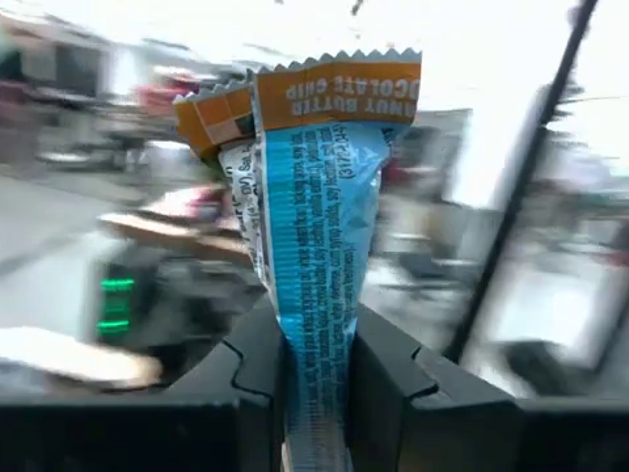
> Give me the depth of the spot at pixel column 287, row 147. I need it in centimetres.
around 7.0 centimetres
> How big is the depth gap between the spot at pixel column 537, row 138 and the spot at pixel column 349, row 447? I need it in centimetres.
around 46.4 centimetres
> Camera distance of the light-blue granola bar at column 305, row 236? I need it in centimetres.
around 7.1 centimetres
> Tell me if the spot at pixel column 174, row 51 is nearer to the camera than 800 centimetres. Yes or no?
yes
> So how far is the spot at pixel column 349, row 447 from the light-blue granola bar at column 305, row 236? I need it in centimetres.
around 4.5 centimetres
